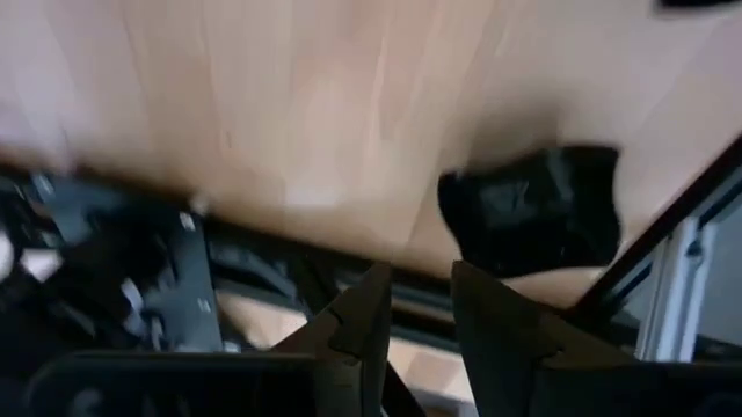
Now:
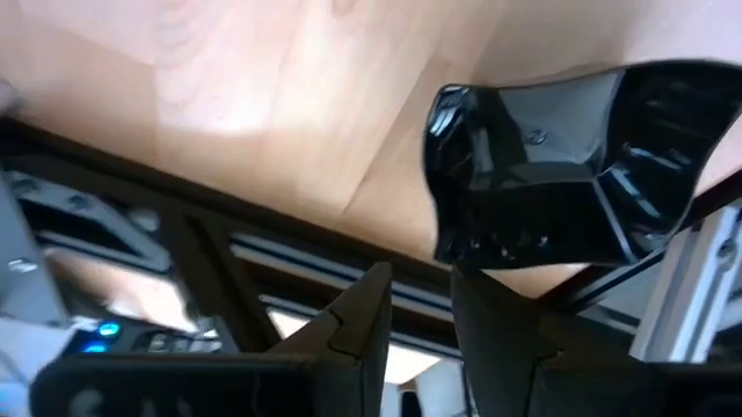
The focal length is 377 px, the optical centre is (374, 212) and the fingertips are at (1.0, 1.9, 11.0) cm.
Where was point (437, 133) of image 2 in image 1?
[447, 196]
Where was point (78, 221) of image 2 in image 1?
[244, 272]
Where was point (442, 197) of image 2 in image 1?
[460, 234]
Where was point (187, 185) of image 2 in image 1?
[303, 242]
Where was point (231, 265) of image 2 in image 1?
[334, 293]
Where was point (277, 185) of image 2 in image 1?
[359, 237]
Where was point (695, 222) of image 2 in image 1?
[669, 232]
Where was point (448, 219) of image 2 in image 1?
[468, 248]
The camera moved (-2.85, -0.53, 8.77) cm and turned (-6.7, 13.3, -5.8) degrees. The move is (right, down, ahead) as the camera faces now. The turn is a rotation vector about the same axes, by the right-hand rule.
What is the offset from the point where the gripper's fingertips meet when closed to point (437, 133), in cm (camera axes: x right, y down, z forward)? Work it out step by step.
In image 1: (447, 196)
Lens distortion: small
With the camera's turn undone = (447, 196) rotated by (6.7, -13.3, 5.8) degrees = (362, 155)
Shift in x = 362 - 437 = -75 px
Pixels from centre = 362 - 374 = -12 px
Depth = (focal length × move right - pixels from centre × move ahead) / shift = (377 × (-2.85) - (-12) × 8.77) / (-75) = (-1074.45 - (-105.24)) / (-75) = -969.21 / (-75) = 12.9 cm
Right of the camera = (x - centre x) × depth / focal length = (437 - 374) × 12.9 / 377 = 2.2 cm
Down from the camera = (y - centre y) × depth / focal length = (133 - 212) × 12.9 / 377 = -2.7 cm
Offset = (right, down, depth) - fingertips = (2.2, -2.7, 12.9) - (1.0, 1.9, 11.0) = (1.2, -4.6, 1.9) cm
If I closed now, would that point be between the fingertips? no
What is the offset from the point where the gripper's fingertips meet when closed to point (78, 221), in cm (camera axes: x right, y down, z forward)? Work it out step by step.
In image 1: (244, 272)
Lens distortion: too large to triangulate
Estimated depth ≈ 19.6 cm
Right of the camera ≈ -15.6 cm
Down from the camera ≈ 0.5 cm
Offset = (right, down, depth) - fingertips = (-15.6, 0.5, 19.6) - (1.0, 1.9, 11.0) = (-16.6, -1.4, 8.6) cm
If I closed now, would that point be between the fingertips? no
